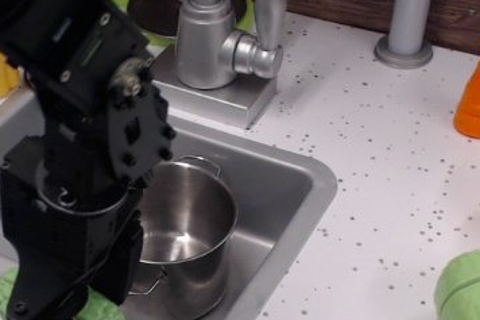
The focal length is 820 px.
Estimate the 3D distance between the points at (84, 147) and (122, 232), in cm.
10.2
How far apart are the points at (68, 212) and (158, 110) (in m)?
0.057
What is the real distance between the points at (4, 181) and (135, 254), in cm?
8.9
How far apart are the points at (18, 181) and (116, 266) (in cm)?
9.3
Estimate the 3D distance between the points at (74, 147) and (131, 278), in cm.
12.9
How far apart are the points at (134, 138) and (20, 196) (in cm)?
6.6
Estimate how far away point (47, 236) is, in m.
0.369
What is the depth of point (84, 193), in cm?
33.7
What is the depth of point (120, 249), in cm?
41.8
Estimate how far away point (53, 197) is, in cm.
34.1
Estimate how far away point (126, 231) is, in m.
0.414
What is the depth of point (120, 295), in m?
0.445
